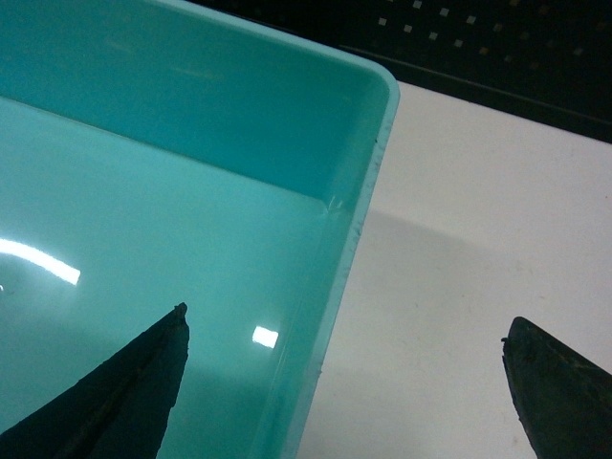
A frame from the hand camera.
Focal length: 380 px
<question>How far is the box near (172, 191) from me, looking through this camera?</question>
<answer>~0.220 metres</answer>
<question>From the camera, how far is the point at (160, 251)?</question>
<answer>~0.207 metres</answer>
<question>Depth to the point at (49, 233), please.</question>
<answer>~0.206 metres</answer>
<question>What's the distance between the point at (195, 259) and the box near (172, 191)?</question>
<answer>~0.044 metres</answer>
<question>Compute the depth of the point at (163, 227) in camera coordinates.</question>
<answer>~0.212 metres</answer>
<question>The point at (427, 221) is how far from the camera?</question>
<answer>~0.232 metres</answer>
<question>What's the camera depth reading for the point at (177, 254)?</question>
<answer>~0.207 metres</answer>
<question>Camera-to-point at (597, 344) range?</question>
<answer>~0.210 metres</answer>
